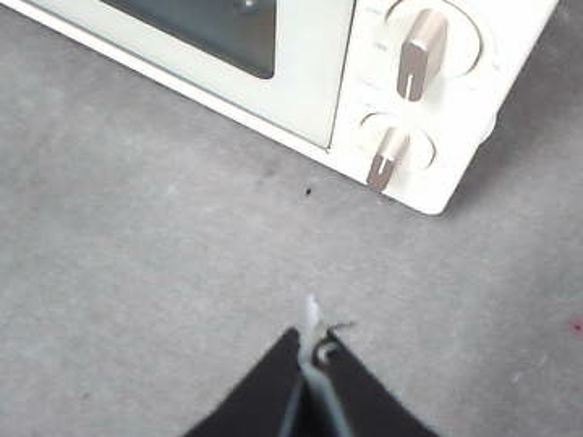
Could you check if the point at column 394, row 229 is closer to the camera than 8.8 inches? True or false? False.
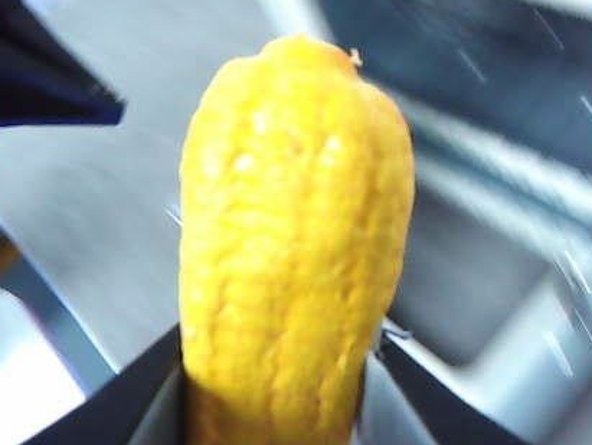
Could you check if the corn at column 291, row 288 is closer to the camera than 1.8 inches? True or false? False.
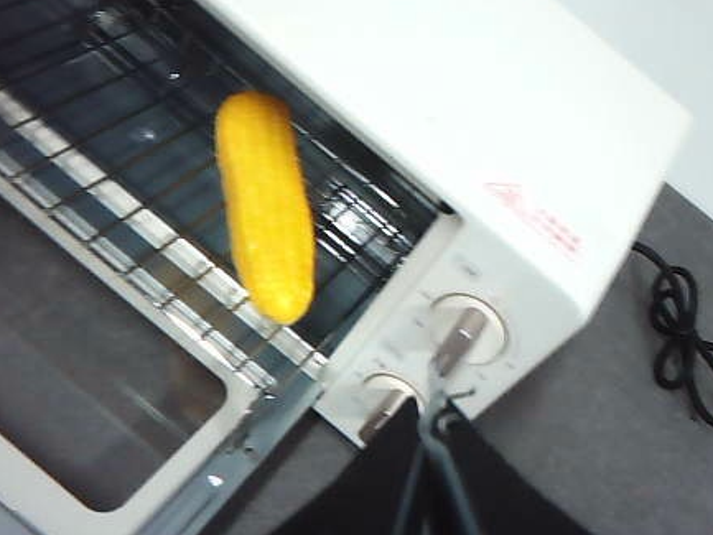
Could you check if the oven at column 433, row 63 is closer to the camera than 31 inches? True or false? True.
